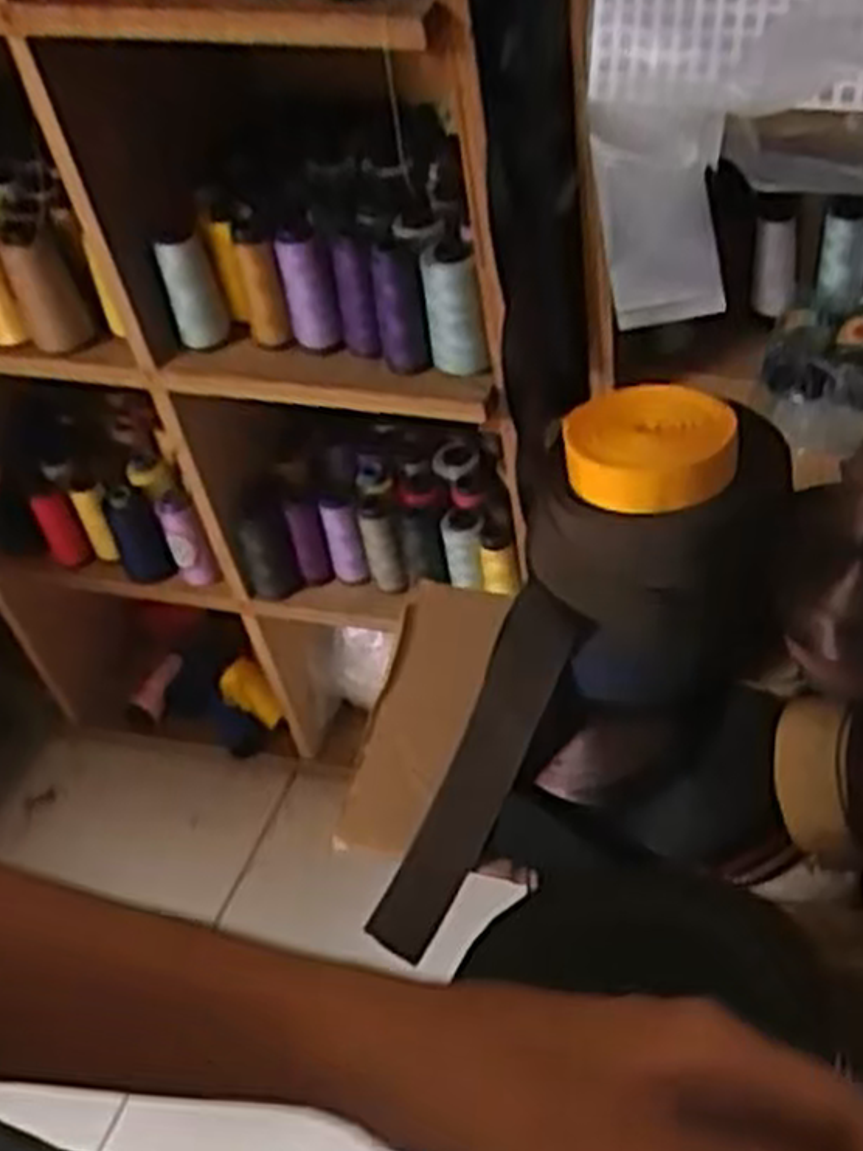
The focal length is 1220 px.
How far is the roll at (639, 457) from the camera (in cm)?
63.6
